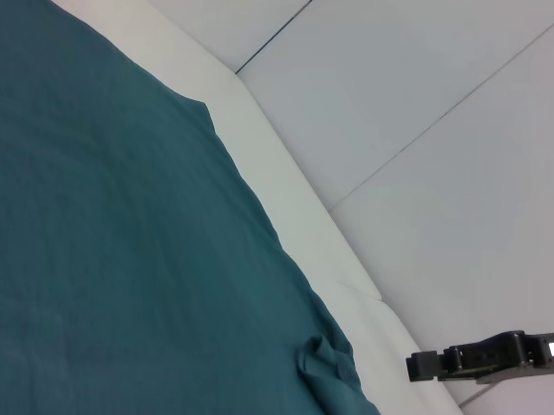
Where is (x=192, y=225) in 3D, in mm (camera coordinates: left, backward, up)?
(75, -537, -16)

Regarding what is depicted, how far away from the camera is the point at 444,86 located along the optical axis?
39.46 inches

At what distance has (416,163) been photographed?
1.002 meters

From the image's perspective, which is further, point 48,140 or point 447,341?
point 447,341

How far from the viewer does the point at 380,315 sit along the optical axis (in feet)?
2.811

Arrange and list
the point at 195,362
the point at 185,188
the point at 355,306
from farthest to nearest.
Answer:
the point at 355,306, the point at 185,188, the point at 195,362

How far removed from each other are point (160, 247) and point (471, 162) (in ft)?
2.100

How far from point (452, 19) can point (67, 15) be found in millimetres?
647

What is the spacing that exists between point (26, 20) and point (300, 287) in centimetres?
37.0

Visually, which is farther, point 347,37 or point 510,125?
point 347,37

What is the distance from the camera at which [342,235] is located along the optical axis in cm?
101.4

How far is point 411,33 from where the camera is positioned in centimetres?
105.0

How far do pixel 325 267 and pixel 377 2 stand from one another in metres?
0.553

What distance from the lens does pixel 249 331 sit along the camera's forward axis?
1.589 ft

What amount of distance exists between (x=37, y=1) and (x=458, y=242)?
671 millimetres

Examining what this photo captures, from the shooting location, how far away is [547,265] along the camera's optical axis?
0.868 meters

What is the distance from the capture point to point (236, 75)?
47.91 inches

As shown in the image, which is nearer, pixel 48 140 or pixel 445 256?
pixel 48 140

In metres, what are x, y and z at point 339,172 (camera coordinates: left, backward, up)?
(-0.111, -1.072, 0.062)

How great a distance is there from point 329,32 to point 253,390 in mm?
853

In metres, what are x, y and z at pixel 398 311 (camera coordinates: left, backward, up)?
(-0.192, -0.959, -0.164)

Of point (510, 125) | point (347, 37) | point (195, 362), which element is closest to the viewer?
point (195, 362)

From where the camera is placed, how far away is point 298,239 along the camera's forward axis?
2.564 feet
